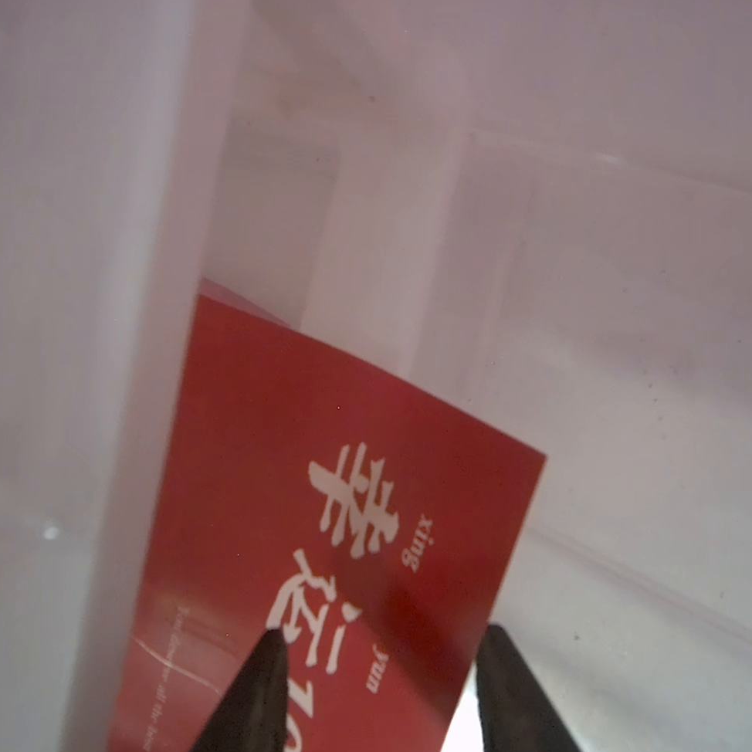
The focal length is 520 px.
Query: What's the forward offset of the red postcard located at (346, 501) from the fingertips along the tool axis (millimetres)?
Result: 24
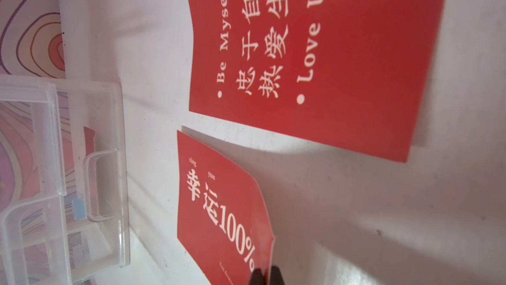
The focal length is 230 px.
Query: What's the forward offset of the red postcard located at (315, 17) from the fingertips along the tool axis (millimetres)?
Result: 49
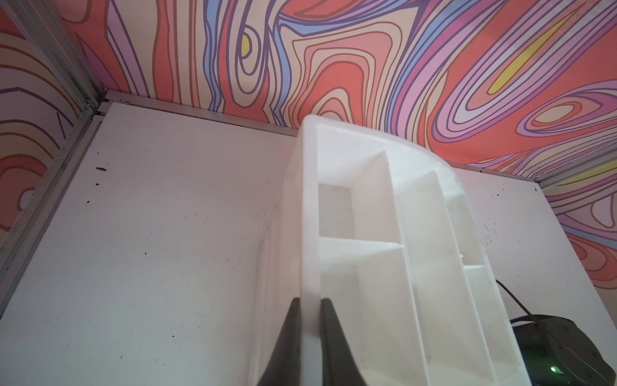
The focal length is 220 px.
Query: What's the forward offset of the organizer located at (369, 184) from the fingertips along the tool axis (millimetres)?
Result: 85
